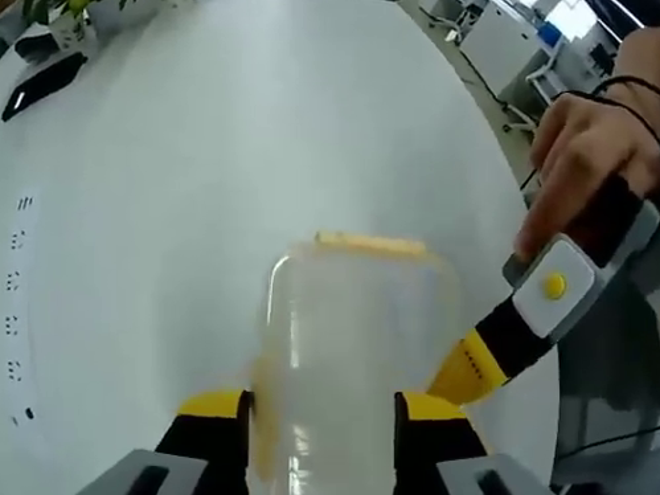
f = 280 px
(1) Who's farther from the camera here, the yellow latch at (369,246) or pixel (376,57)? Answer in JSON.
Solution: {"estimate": "pixel (376,57)"}
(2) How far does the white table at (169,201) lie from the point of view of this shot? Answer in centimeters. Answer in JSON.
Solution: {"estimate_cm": 19.7}
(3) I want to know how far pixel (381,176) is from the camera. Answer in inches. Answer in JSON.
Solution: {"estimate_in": 10.0}
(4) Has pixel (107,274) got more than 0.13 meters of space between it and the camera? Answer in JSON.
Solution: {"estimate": true}
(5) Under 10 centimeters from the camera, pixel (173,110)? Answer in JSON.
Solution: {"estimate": false}
